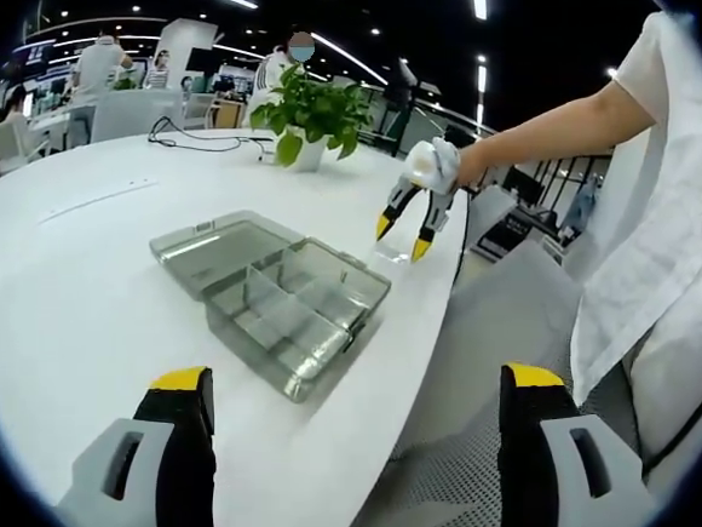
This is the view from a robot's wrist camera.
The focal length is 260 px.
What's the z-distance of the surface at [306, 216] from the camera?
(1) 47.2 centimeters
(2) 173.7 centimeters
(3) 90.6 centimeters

(1)

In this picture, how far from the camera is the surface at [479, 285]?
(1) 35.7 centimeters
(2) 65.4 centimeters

(1)

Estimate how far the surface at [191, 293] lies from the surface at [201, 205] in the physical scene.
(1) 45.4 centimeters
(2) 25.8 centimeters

(2)

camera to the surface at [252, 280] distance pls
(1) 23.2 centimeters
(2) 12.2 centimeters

(1)

